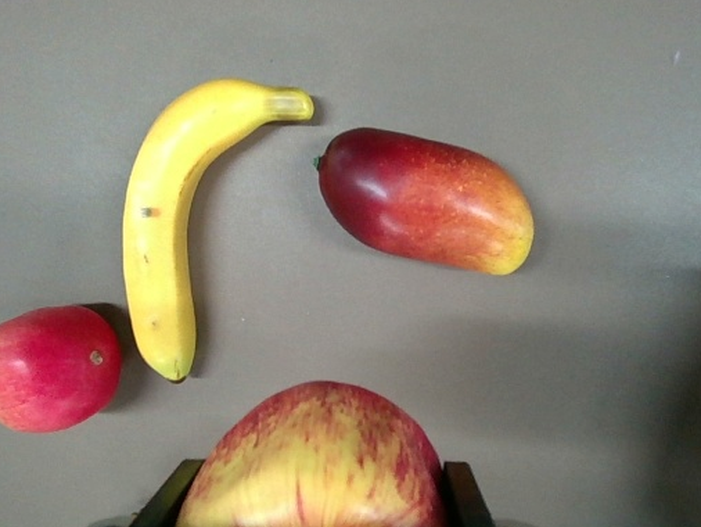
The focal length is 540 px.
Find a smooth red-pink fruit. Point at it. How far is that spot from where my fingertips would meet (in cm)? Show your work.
Where the fingertips would meet: pixel (324, 500), depth: about 16.4 cm
Smooth red-pink fruit: pixel (47, 366), depth: about 29.5 cm
Forward = object depth - fingertip depth = 29.5 - 16.4 = 13.1 cm
Right of the fingertips: about -16.1 cm
Down from the fingertips: about -2.4 cm
Distance = sqrt(forward^2 + right^2 + down^2) = sqrt(13.1^2 + (-16.1)^2 + (-2.4)^2) = 20.9 cm
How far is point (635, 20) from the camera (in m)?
0.29
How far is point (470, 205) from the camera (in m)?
0.27
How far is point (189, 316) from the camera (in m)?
0.33
